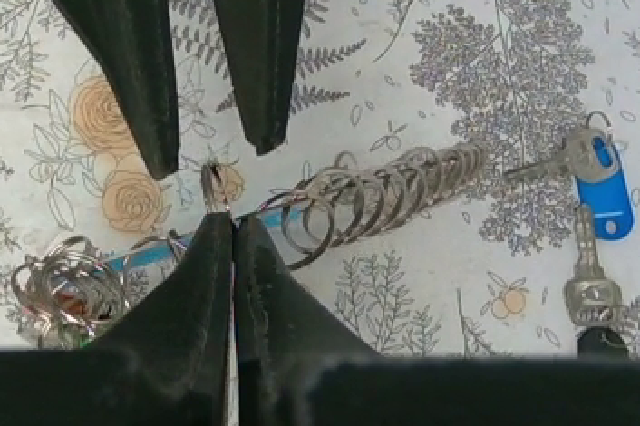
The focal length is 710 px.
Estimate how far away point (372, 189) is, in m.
0.310
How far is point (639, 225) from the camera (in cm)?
31.7
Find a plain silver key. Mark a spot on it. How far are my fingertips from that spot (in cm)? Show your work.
Where the fingertips would meet: pixel (235, 236), depth ≈ 14.9 cm
Plain silver key: pixel (591, 298), depth ≈ 30.5 cm
Ahead = object depth − fingertip depth = 30.5 − 14.9 = 15.6 cm
Right of the fingertips ≈ 15.4 cm
Down from the fingertips ≈ 4.7 cm
Distance = √(ahead² + right² + down²) = √(15.6² + 15.4² + 4.7²) = 22.4 cm
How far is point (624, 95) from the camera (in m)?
0.332
